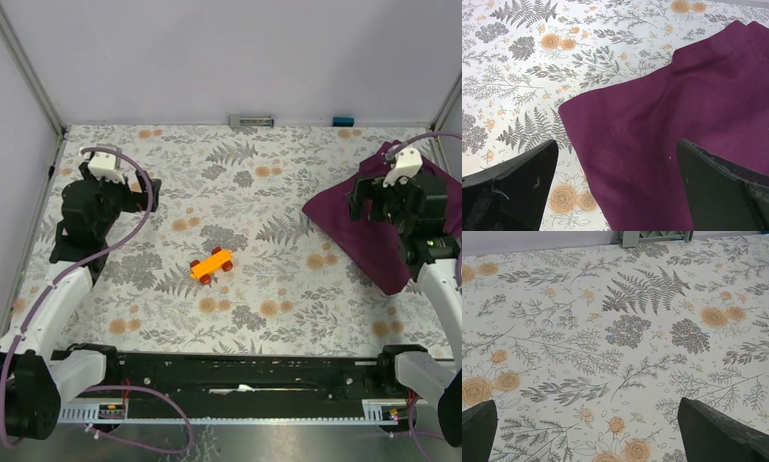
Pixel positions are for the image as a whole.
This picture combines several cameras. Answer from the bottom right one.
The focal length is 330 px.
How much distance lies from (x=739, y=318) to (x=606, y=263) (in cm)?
22.8

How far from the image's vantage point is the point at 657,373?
0.440 metres

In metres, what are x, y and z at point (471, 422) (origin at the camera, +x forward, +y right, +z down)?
(0.115, -0.053, 0.028)

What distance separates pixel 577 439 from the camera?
36.9 centimetres

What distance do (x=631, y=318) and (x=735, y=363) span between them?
0.158 m

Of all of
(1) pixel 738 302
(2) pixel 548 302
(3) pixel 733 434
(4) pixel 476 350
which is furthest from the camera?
(1) pixel 738 302

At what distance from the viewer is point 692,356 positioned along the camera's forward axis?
465mm

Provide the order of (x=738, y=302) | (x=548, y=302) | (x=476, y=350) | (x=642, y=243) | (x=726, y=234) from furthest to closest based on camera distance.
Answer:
(x=726, y=234)
(x=642, y=243)
(x=738, y=302)
(x=548, y=302)
(x=476, y=350)

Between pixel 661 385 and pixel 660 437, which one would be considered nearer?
pixel 660 437

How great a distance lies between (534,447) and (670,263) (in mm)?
380

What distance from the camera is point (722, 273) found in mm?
580

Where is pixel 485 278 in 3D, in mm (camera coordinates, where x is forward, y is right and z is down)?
(488, -197, -101)

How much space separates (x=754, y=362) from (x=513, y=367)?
1.088ft

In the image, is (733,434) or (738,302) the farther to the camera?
(738,302)

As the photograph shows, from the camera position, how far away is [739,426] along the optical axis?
0.108 meters

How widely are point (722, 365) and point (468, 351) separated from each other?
13.46 inches

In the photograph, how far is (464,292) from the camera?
0.467 metres

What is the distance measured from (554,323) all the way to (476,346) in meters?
0.108

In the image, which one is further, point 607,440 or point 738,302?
point 738,302

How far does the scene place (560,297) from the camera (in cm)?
49.1

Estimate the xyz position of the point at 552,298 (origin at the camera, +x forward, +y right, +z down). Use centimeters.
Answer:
(48.6, -9.5, -7.0)

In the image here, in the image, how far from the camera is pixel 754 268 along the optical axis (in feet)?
1.971

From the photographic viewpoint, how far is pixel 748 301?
0.551m
